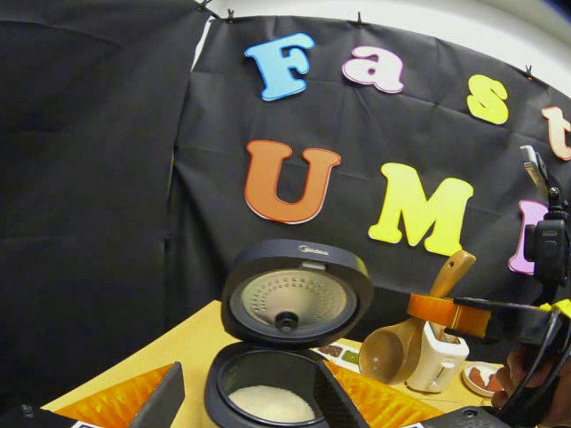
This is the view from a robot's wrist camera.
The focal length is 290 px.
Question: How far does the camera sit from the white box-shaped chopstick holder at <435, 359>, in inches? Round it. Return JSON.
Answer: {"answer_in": 20}

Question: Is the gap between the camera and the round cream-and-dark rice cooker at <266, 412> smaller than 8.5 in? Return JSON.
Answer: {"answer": false}

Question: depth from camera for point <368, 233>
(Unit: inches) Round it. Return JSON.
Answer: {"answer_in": 35}

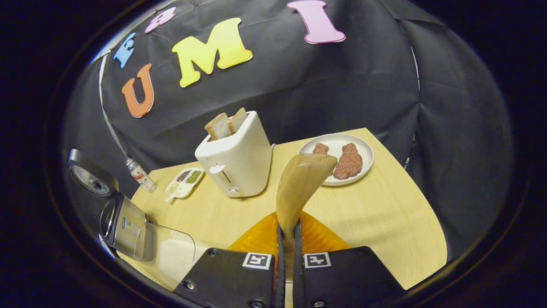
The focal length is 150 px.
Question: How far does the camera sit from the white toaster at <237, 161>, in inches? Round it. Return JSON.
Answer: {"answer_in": 12}

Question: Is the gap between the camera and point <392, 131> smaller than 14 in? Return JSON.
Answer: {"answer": false}

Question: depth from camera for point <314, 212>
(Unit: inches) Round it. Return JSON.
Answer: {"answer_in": 10}

